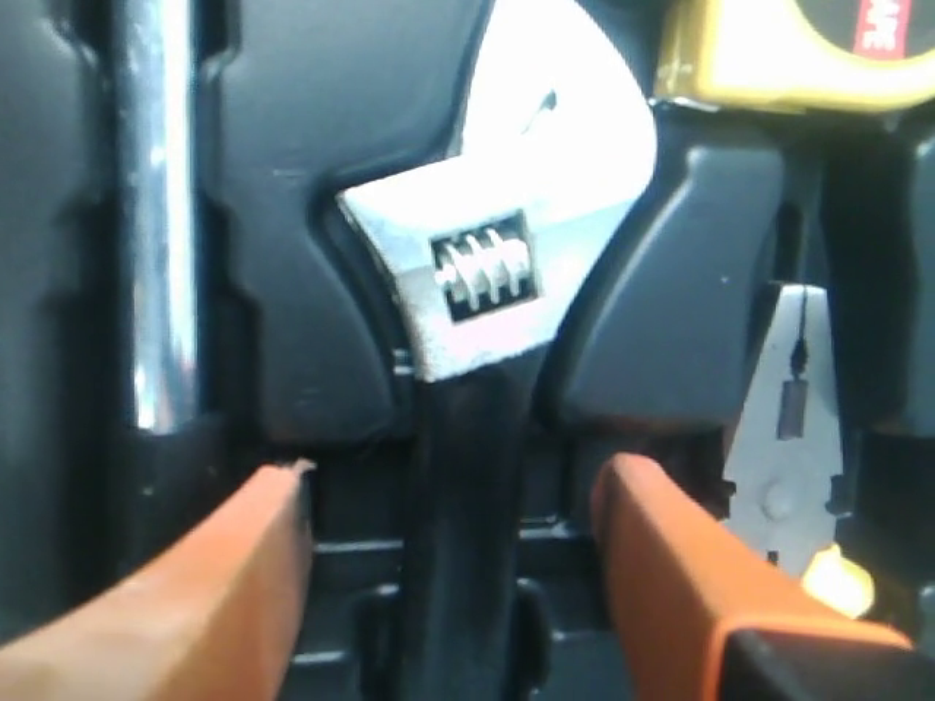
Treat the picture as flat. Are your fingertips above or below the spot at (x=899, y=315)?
Below.
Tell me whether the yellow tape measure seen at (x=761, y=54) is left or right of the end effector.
Right.
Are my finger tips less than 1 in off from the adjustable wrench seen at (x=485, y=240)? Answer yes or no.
No.
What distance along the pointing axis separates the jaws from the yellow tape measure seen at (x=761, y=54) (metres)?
0.019 m.
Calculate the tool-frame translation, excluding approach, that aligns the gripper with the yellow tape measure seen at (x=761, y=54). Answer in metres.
Right 0.047 m, up 0.071 m.
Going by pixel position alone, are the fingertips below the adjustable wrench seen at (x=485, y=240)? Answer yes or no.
Yes.
